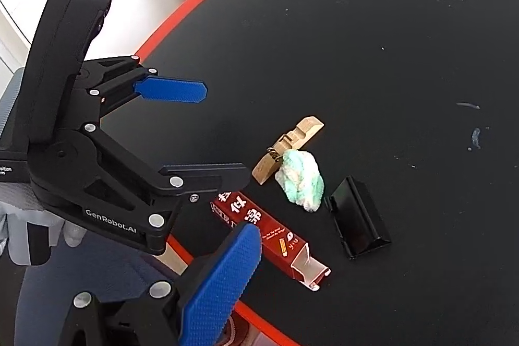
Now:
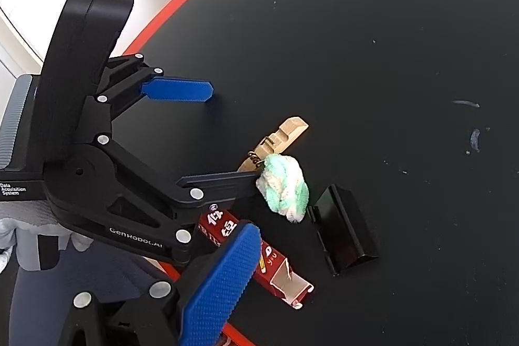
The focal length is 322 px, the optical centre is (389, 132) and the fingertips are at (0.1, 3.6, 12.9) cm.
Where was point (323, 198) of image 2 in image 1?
[340, 189]
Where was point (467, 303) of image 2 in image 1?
[473, 286]
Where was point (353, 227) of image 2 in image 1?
[369, 214]
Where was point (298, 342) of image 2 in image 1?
[316, 322]
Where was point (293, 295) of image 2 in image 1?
[311, 277]
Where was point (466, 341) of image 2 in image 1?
[473, 321]
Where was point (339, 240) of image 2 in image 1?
[353, 227]
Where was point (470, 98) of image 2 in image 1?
[472, 101]
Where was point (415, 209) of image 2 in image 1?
[424, 199]
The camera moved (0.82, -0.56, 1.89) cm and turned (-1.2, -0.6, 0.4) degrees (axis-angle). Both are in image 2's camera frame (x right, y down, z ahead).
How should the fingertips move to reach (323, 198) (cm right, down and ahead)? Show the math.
Match in image 1: (340, 189)
Lens distortion: small
Corrected for the turn = (340, 189) rotated by (1.2, 0.6, -0.4) degrees = (344, 182)
Parallax in x = 344 − 323 = 21 px
Pixels from centre = 344 − 389 = -45 px
Depth = (focal length × move right − pixels from centre × move ahead) / parallax = (322 × 0.82 − (-45) × 1.89) / 21 = (264.04 − (-85.05)) / 21 = 349.09 / 21 = 16.6 cm
Right of the camera = (x − centre x) × depth / focal length = (323 − 389) × 16.6 / 322 = -3.4 cm
Down from the camera = (y − centre y) × depth / focal length = (198 − 132) × 16.6 / 322 = 3.4 cm
From the fingertips = (right, down, depth) − fingertips = (-3.4, 3.4, 16.6) − (0.1, 3.6, 12.9) = (-3.5, -0.2, 3.7) cm
Between the fingers? no
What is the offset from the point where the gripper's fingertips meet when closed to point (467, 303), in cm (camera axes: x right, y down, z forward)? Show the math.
Match in image 1: (473, 286)
Lens distortion: too large to triangulate
Depth by eye ≈ 13.3 cm
Right of the camera ≈ 3.7 cm
Down from the camera ≈ 8.0 cm
From the fingertips = (right, down, depth) − fingertips = (3.7, 8.0, 13.3) − (0.1, 3.6, 12.9) = (3.6, 4.4, 0.4) cm
Between the fingers? no
